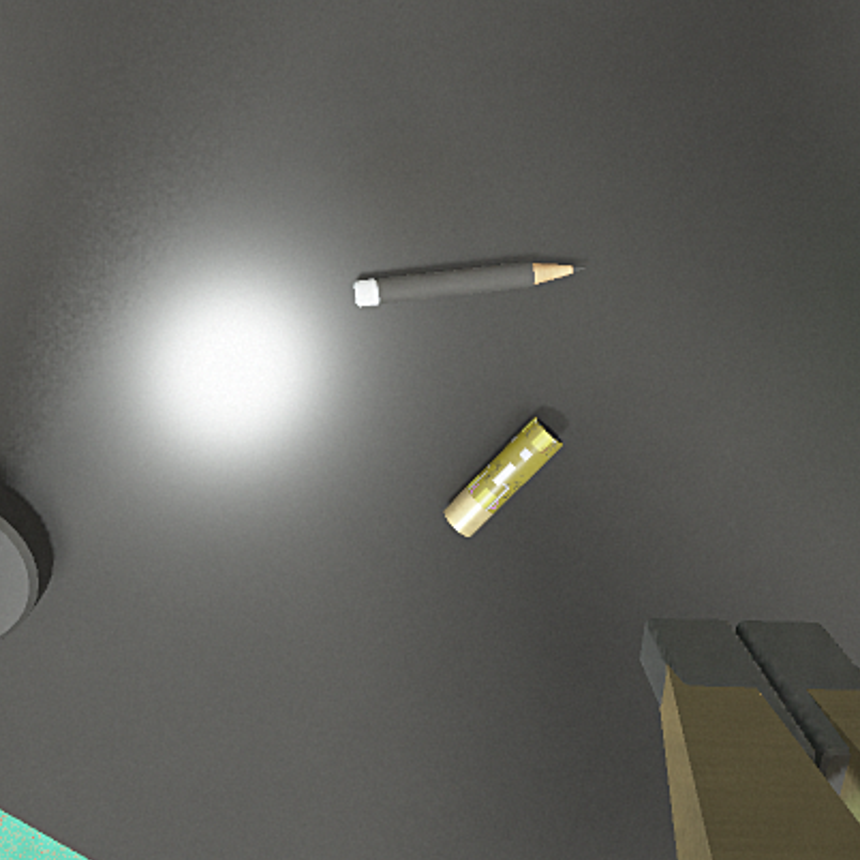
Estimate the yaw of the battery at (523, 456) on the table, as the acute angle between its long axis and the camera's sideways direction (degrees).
48 deg
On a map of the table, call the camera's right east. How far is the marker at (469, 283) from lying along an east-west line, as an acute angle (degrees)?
5 deg
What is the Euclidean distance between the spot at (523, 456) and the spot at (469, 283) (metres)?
0.085 meters
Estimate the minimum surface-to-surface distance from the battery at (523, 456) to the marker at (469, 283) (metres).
0.063 meters
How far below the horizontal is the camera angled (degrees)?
65 deg
